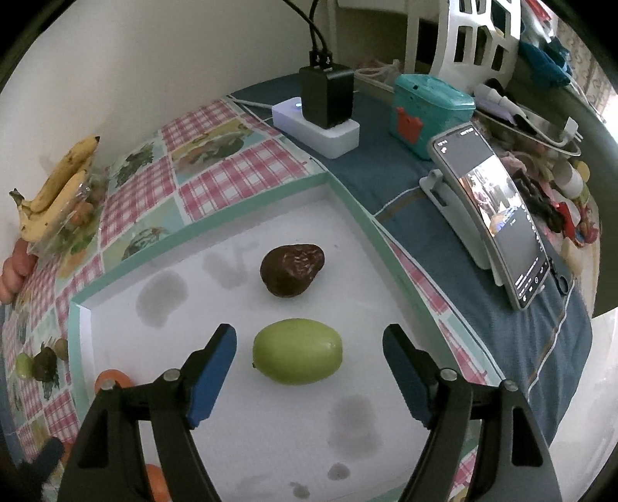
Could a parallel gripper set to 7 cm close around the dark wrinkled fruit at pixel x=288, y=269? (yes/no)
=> yes
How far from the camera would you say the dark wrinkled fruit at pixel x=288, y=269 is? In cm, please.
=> 15.0 cm
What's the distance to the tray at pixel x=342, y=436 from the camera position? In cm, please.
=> 12.4 cm
